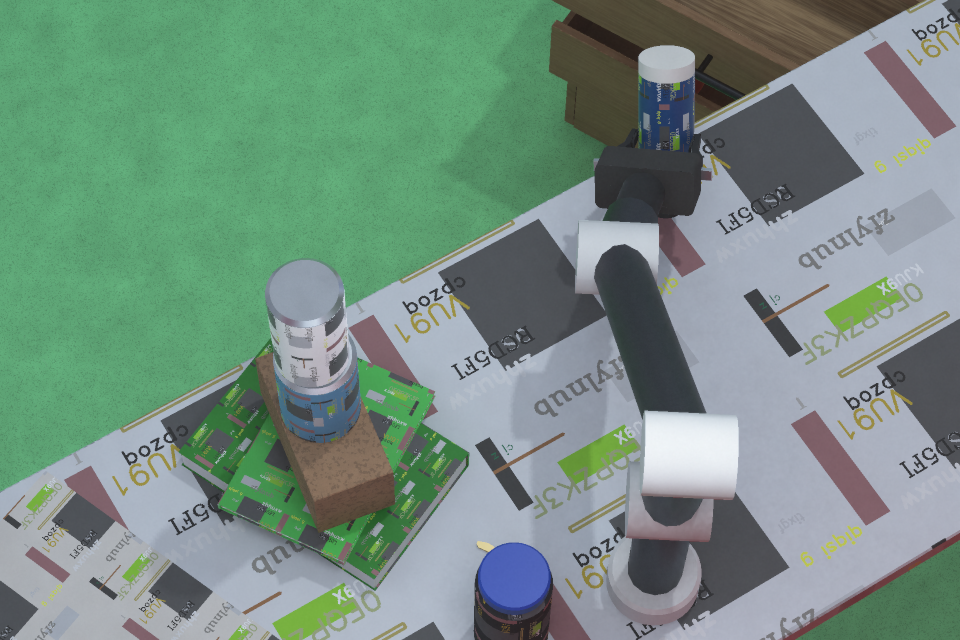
Depth-wise, of the can at (308, 322) and the bottle at (666, 99), the nearer is the can.
The actual distance between the can at (308, 322) and the bottle at (666, 99) is close to 0.51 m.
Looking through the camera, point (655, 191) is about 2.23 m away.
